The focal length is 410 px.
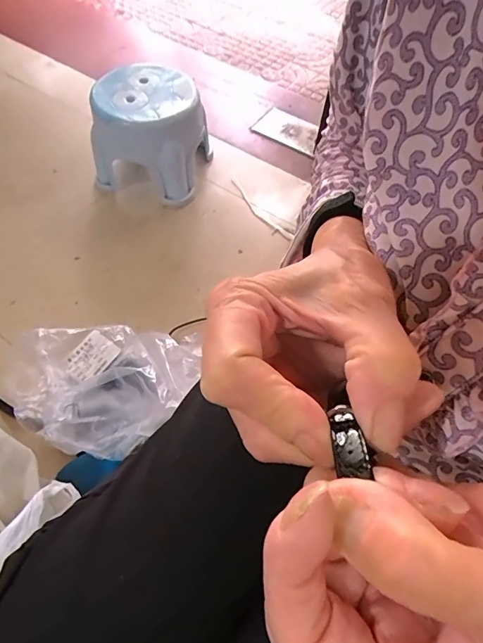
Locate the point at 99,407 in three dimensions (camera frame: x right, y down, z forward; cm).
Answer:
(-21.5, 13.1, 61.8)

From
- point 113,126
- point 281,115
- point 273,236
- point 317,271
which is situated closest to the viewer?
point 317,271

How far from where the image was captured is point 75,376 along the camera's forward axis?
1.876 ft

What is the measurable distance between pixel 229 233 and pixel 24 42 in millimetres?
800

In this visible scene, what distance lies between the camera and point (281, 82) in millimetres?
1352

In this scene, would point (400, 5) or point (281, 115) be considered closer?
point (400, 5)

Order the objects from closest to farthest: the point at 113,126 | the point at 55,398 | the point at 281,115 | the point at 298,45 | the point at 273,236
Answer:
1. the point at 55,398
2. the point at 113,126
3. the point at 273,236
4. the point at 281,115
5. the point at 298,45

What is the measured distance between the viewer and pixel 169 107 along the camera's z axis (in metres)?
0.865

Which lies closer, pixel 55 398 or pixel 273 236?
pixel 55 398

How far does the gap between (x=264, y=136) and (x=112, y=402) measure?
0.866 metres

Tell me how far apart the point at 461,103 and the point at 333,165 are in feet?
0.501

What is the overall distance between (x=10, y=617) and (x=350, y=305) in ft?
0.875

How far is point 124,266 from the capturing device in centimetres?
89.3

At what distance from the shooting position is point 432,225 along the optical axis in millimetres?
193

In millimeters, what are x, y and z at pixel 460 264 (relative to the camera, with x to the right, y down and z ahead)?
(101, -26, 188)

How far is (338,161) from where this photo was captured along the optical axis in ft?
1.047

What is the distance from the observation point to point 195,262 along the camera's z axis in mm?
888

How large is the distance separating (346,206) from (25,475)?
514mm

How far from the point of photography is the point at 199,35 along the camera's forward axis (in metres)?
1.480

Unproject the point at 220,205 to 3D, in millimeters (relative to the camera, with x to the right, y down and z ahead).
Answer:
(-50, -281, 983)

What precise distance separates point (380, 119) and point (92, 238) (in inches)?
31.39

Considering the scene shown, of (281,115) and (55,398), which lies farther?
(281,115)

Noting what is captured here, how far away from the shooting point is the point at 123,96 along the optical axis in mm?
859
